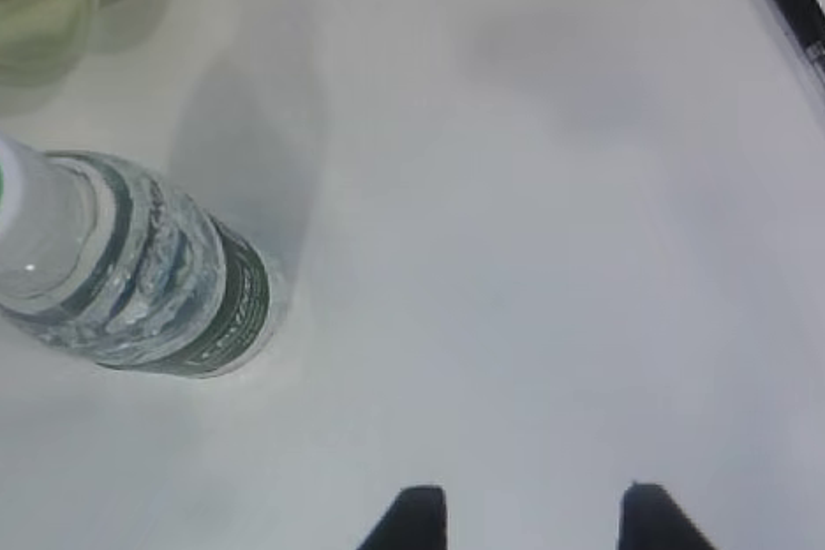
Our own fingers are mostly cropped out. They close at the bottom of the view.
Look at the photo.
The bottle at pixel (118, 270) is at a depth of 237mm.
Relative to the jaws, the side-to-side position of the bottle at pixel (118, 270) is 111mm left.
